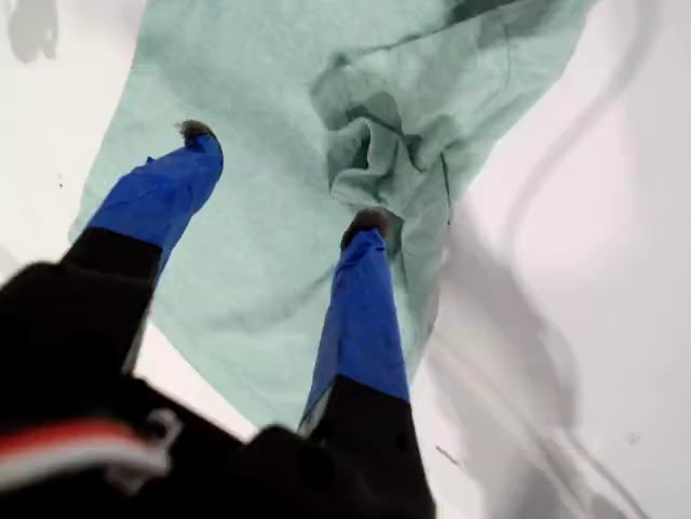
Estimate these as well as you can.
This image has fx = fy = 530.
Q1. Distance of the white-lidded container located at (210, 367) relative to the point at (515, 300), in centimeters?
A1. no white-lidded container in view

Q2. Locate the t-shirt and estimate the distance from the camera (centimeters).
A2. (270, 249), 32.9 centimetres

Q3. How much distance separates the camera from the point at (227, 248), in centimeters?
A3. approx. 34.4 centimetres

